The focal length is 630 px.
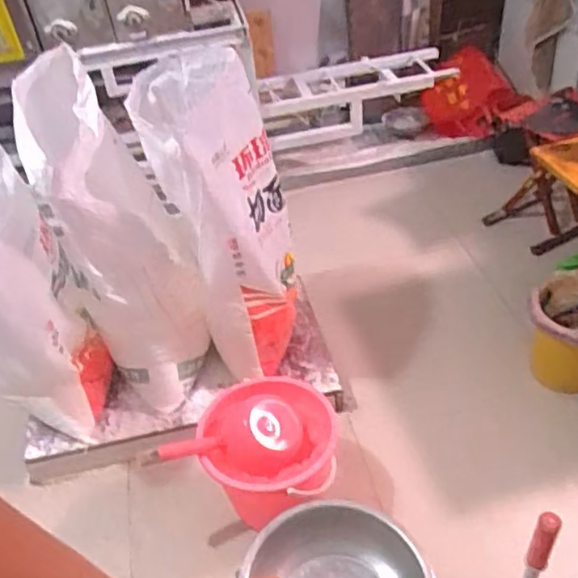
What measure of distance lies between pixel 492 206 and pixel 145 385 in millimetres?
1634

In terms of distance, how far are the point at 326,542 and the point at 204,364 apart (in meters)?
0.64

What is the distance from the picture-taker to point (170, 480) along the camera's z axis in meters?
1.59

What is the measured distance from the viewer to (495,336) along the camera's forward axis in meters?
1.98

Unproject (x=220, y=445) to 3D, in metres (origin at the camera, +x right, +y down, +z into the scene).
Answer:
(-0.151, 0.344, 1.358)

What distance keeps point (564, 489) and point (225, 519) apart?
0.86 m

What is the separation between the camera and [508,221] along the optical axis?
2527 millimetres

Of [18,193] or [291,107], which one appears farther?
[291,107]

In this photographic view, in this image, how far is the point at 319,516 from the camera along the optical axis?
1239mm

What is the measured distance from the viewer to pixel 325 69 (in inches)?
104.88

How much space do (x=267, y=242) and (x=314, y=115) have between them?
4.188ft

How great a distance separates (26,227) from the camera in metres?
1.28

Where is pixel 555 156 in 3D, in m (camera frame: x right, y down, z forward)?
(0.756, -0.374, 1.818)

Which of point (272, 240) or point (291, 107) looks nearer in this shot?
point (272, 240)

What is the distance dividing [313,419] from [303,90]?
1588mm

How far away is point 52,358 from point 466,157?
203.0cm

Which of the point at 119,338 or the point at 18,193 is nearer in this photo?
the point at 18,193

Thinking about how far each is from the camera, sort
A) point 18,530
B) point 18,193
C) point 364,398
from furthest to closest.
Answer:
point 364,398 → point 18,193 → point 18,530

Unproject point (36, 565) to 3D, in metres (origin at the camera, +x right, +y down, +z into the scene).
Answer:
(-0.156, 0.170, 0.376)

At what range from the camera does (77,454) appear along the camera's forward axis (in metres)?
1.62

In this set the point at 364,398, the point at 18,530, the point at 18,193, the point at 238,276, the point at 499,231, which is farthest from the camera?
the point at 499,231

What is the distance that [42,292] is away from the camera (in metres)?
1.34

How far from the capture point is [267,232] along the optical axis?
5.086ft
